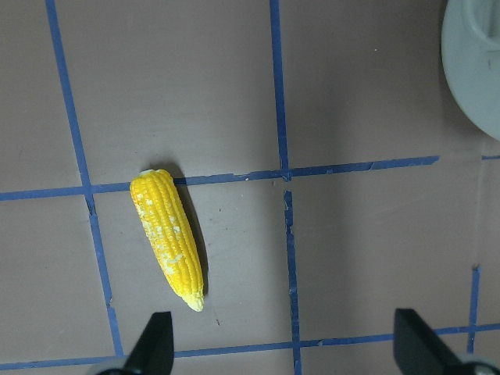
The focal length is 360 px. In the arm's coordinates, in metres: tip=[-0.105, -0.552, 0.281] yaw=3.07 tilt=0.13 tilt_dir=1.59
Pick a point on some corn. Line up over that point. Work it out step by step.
Corn: pixel (168, 237)
Where the gripper would land: (259, 182)
Error right in the picture ≈ -0.105 m
Error up in the picture ≈ -0.057 m
Picture right, in the arm's axes = (cos(yaw), sin(yaw)) = (cos(3.07), sin(3.07)) = (-0.997, 0.072)
Picture up, in the arm's axes = (-sin(yaw), cos(yaw)) = (-0.072, -0.997)
Move = error right × picture right + error up × picture up = -0.105 × (-0.997, 0.072) + (-0.057) × (-0.072, -0.997) = (0.109, 0.049) m
Goal = tip + move = (-0.105, -0.552) + (0.109, 0.049) = (0.004, -0.503) m
Length of the move = √(0.109² + 0.049²) = 0.120 m
Already lined up (within 0.02 m)? 0.120 ≥ 0.02, so no
